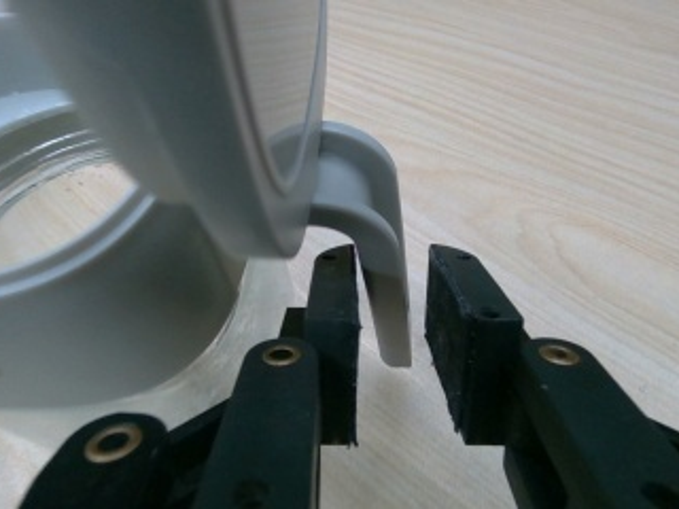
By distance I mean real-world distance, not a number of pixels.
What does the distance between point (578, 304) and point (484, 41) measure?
0.600 ft

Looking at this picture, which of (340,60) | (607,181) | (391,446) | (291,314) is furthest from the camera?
(340,60)

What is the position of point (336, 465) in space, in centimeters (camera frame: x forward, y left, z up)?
(13.8, 0.1, -6.3)

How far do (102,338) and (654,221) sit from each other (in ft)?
0.652

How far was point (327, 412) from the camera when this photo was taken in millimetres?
75

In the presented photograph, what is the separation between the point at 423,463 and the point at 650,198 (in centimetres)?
14.6

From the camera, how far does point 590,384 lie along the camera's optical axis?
6.2cm

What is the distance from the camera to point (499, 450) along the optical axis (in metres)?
0.136

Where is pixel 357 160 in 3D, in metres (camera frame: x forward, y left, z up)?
(0.092, -0.004, 0.019)

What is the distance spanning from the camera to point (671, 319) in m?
0.156

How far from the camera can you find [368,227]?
9.0 centimetres

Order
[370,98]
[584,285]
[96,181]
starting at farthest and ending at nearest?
[370,98] > [96,181] > [584,285]

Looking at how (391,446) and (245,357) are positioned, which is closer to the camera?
(245,357)

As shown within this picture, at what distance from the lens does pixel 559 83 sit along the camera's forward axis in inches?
9.53

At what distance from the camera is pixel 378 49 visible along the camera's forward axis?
0.276 m

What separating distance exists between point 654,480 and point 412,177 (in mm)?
172

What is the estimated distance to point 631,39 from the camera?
0.262m

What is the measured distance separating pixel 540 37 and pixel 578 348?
26.2cm

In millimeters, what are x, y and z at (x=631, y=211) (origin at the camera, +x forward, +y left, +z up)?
(186, -120, 18)

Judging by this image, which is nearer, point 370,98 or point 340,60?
point 370,98

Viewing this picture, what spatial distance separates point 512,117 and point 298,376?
20.6cm

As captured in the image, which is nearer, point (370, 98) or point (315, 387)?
point (315, 387)

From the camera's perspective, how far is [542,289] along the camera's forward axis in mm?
167
